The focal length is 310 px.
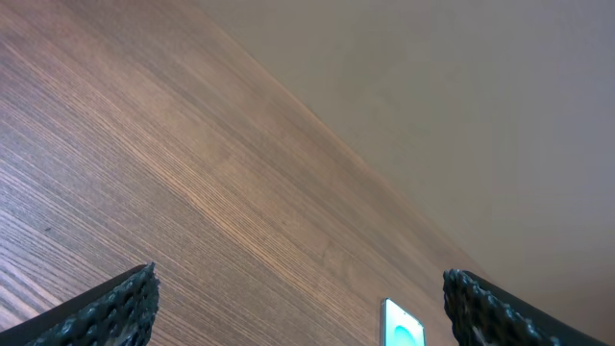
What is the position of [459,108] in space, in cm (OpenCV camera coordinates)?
(27.1, -11.8, 55.6)

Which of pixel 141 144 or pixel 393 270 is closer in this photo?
pixel 141 144

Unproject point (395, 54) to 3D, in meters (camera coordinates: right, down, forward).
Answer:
(0.150, -0.207, 0.536)

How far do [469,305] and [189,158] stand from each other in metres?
0.296

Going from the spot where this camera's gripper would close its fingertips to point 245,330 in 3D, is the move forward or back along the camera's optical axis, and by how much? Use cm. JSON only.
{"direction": "forward", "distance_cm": 15.3}

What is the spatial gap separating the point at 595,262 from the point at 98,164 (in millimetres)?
889

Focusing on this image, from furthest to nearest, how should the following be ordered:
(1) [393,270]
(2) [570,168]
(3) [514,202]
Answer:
(3) [514,202], (2) [570,168], (1) [393,270]

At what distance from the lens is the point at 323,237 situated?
0.391 m

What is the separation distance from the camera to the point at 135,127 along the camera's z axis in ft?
0.986

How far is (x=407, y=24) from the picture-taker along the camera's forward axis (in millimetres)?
511

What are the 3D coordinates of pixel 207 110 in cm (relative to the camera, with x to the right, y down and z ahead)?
(-12.8, -8.1, 39.4)

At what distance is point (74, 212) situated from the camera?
8.58 inches

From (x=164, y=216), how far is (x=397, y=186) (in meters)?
0.499

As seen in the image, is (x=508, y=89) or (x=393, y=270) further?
(x=508, y=89)

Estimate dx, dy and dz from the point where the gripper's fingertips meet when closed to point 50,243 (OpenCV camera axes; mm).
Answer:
(-164, 11, 102)

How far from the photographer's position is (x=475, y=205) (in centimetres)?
64.0

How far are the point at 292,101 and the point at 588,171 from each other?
0.559 m

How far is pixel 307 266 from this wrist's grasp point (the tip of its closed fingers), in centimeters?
25.4

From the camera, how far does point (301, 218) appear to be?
0.385m

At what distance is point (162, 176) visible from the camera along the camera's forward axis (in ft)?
0.941

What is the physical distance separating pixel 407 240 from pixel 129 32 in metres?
0.519

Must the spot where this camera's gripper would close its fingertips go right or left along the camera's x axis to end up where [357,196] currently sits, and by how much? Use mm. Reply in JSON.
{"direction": "right", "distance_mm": 83}

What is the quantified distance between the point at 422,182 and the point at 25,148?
606 millimetres

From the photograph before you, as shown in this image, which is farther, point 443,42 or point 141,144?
point 443,42

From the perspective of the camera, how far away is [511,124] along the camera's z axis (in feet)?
1.807

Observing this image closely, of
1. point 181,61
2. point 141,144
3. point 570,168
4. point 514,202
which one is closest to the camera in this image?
point 141,144

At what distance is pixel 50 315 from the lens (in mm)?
62
